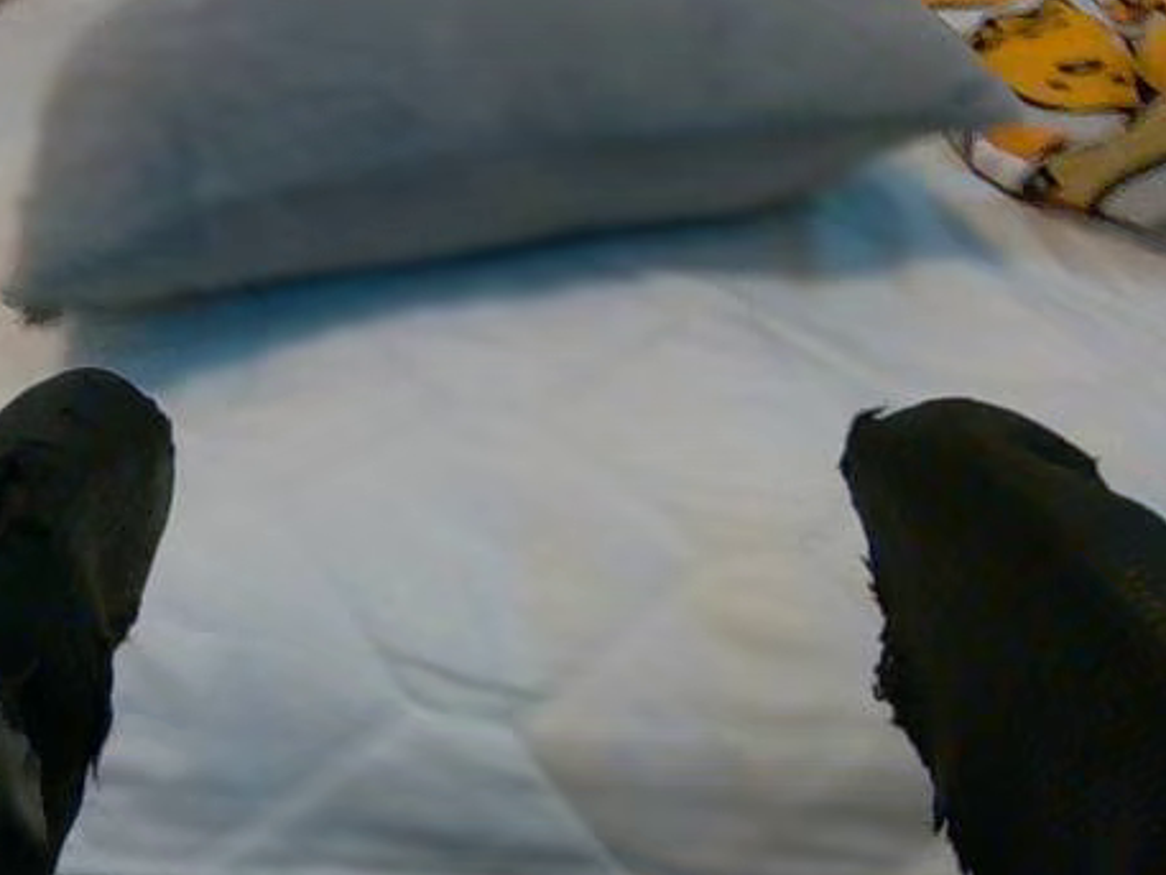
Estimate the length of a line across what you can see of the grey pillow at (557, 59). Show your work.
Physical span ≈ 35.0 cm
Edge pixels: (43, 139), (916, 4)
Span in the image = sqrt((916 - 43)^2 + (139 - 4)^2) = 883 px
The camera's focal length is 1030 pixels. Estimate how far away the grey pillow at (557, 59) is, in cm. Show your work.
Distance = focal length * physical span / span in the image = 1030 * 35.0 / 883 = 40.8 cm
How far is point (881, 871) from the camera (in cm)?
31.4
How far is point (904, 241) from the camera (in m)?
0.47
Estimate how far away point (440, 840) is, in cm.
32.6
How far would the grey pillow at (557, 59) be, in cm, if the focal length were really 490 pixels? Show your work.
Distance = focal length * physical span / span in the image = 490 * 35.0 / 883 = 19.4 cm
